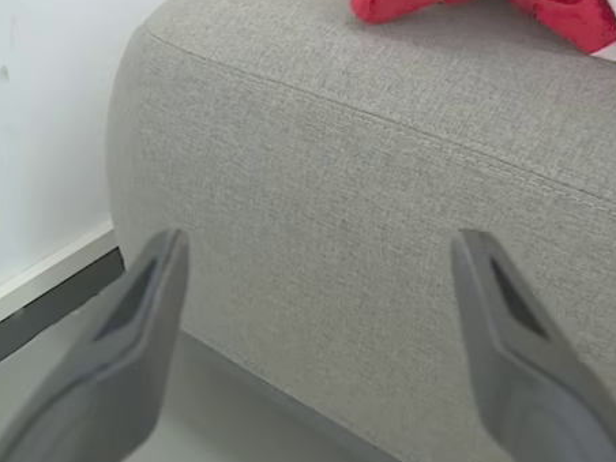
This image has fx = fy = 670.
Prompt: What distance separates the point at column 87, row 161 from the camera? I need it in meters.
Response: Looks like 0.609 m.

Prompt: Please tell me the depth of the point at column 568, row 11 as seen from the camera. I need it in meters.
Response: About 0.337 m from the camera.

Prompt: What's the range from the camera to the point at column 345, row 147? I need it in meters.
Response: That's 0.353 m.

